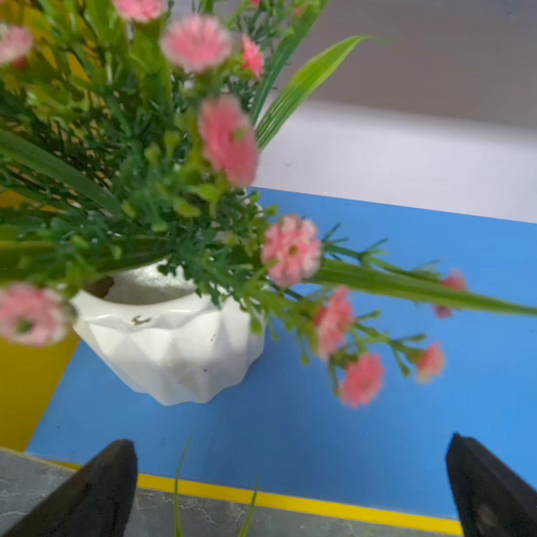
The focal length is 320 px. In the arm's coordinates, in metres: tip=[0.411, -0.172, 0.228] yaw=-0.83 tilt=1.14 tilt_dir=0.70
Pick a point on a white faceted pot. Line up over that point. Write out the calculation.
White faceted pot: pixel (169, 351)
Spot straight below the gripper: (272, 492)
Offset right in the image: about -0.045 m
Offset up in the image: about 0.038 m
Image right, in the arm's axes = (cos(yaw), sin(yaw)) = (cos(-0.83), sin(-0.83)) = (0.675, -0.738)
Image up, in the arm's axes = (-sin(yaw), cos(yaw)) = (0.738, 0.675)
Move = offset right * image right + offset up * image up = -0.045 * (0.675, -0.738) + 0.038 * (0.738, 0.675) = (-0.002, 0.059) m
New position = tip + move = (0.411, -0.172) + (-0.002, 0.059) = (0.409, -0.113) m
Length of the move = sqrt((-0.002)^2 + 0.059^2) = 0.059 m
Lined up to begin with (within 0.02 m)? 0.059 >= 0.02, so no
